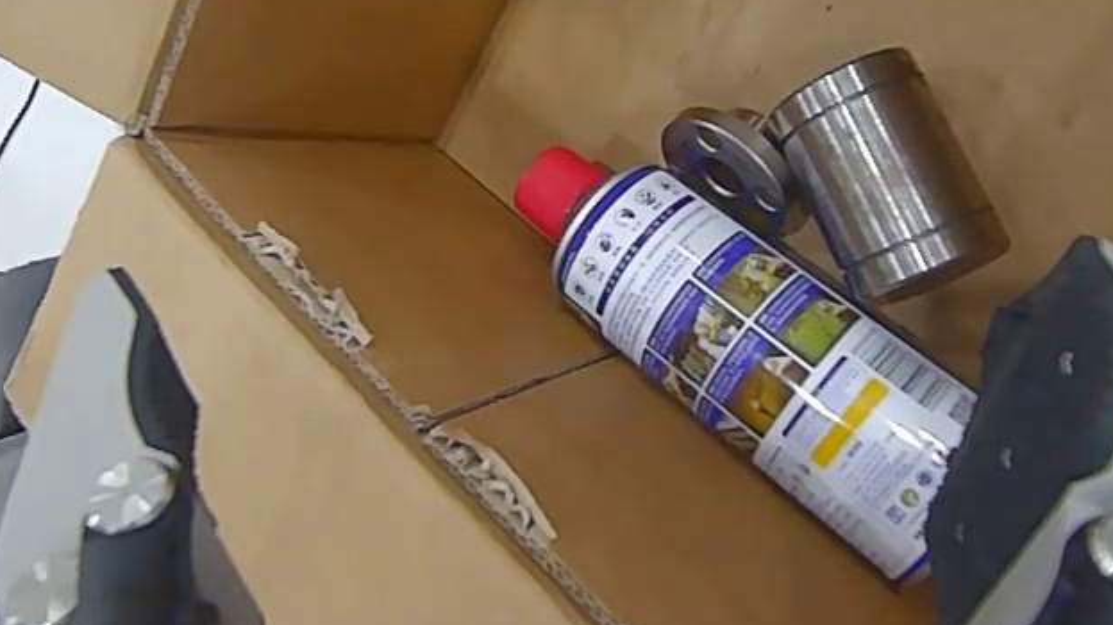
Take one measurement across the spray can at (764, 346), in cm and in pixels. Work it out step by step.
Real size ≈ 6.2 cm
Endpoints: (700, 422), (822, 279)
Size in the image = √((822 − 700)² + (422 − 279)²) = 188 px
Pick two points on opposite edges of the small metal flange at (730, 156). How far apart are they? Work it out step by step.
Real size ≈ 5.4 cm
Endpoints: (675, 117), (798, 203)
Size in the image = √((798 − 675)² + (203 − 117)²) = 150 px
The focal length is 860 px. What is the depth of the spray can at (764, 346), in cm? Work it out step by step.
Distance from the camera = focal length × real size ÷ size in the image = 860 × 6.2 ÷ 188 = 28.4 cm
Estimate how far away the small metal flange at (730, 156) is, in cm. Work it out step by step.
Distance from the camera = focal length × real size ÷ size in the image = 860 × 5.4 ÷ 150 = 31.0 cm
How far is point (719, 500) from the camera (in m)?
0.270
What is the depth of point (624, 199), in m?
0.301
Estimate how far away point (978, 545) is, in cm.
8.7
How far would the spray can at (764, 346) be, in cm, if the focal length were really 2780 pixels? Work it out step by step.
Distance from the camera = focal length × real size ÷ size in the image = 2780 × 6.2 ÷ 188 = 91.7 cm
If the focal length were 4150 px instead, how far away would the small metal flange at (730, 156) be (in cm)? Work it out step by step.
Distance from the camera = focal length × real size ÷ size in the image = 4150 × 5.4 ÷ 150 = 149.4 cm
